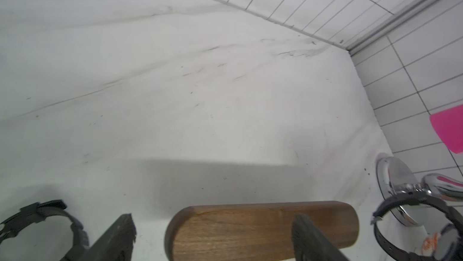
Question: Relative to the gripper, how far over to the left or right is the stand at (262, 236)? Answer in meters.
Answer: 0.052 to the right

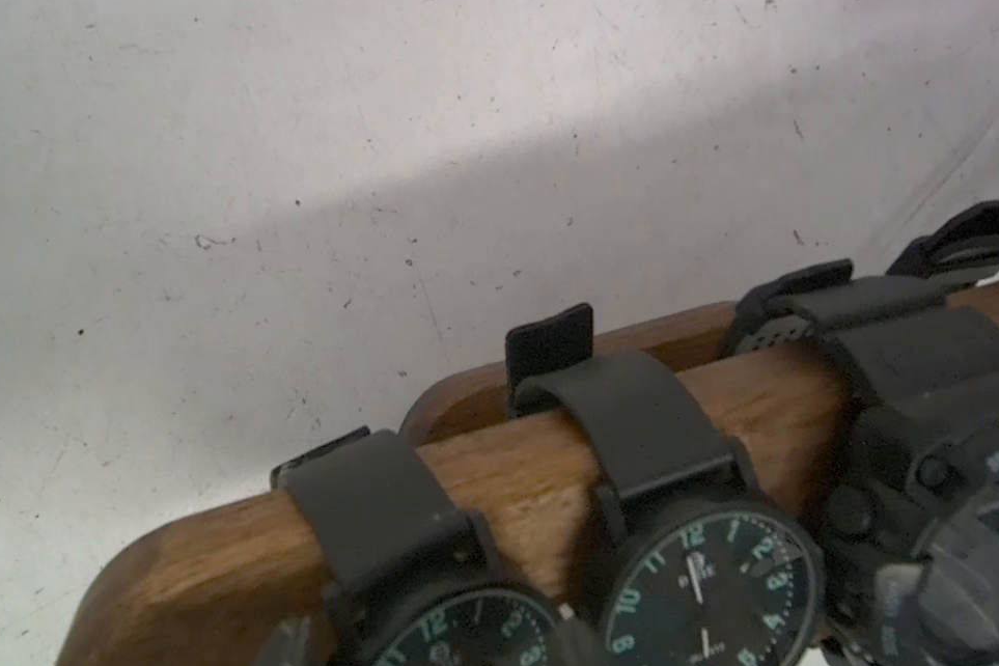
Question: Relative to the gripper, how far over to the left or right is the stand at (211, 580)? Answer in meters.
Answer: 0.028 to the left

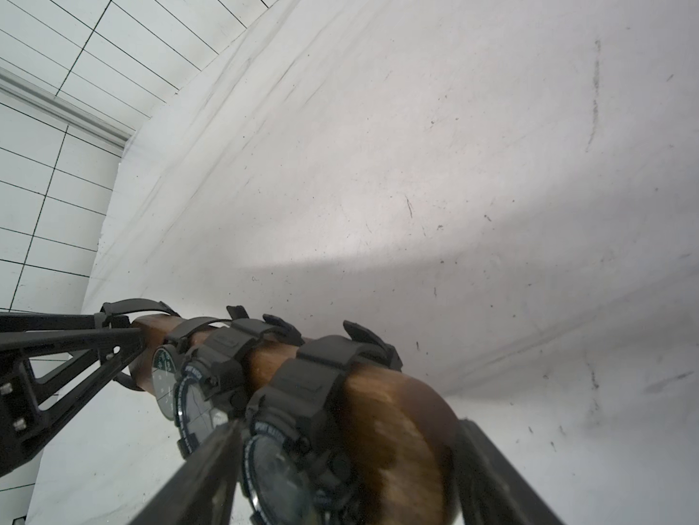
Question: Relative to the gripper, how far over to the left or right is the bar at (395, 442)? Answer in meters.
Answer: 0.014 to the right

